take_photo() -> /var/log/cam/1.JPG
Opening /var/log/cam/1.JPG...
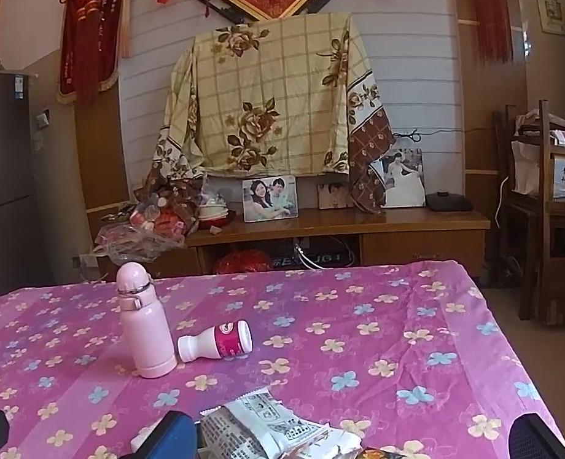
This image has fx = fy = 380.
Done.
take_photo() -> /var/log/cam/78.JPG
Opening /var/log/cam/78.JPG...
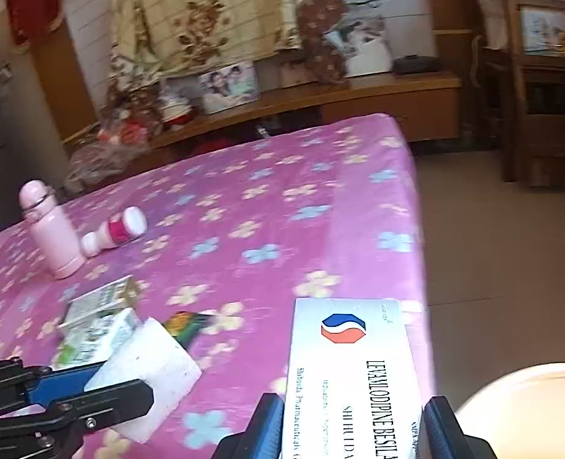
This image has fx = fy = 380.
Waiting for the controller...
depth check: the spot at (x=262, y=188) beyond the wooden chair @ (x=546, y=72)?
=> Nope
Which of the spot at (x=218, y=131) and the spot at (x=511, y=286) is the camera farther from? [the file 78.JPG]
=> The spot at (x=218, y=131)
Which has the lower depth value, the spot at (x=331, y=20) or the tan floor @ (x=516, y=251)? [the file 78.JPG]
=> The tan floor @ (x=516, y=251)
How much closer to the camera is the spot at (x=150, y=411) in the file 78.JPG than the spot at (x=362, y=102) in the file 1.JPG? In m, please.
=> 1.35 metres
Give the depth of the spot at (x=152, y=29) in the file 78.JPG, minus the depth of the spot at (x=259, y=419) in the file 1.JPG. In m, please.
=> 1.24 metres
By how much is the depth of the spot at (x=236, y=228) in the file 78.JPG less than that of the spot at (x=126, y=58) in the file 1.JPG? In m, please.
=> 1.33 metres
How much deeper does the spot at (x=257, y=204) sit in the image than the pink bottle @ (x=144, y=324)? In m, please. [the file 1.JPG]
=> 1.26 metres
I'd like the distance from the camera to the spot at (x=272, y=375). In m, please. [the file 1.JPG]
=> 0.48 metres
